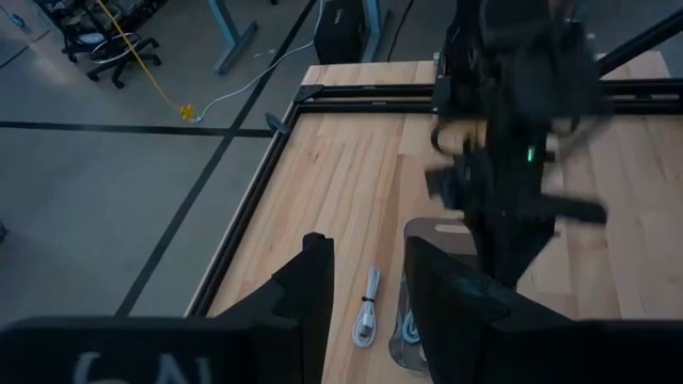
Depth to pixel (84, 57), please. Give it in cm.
369 cm
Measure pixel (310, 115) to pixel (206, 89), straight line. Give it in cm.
237 cm
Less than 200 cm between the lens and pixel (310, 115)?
Yes
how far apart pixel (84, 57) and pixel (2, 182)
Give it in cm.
179 cm
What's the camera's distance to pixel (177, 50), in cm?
340 cm
